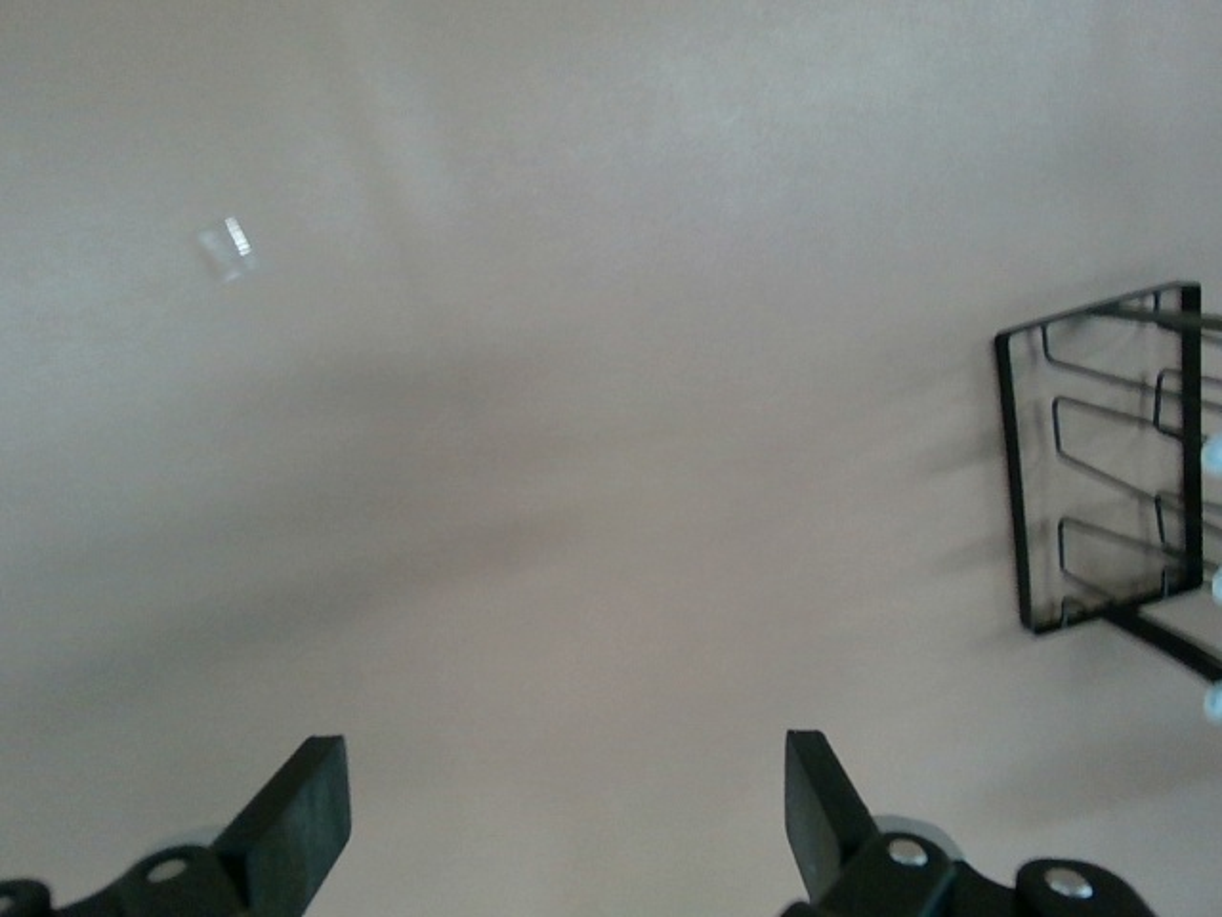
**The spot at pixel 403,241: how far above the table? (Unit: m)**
0.000 m

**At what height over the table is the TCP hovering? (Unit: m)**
0.310 m

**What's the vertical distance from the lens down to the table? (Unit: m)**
0.449 m

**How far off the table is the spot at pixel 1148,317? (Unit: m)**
0.020 m

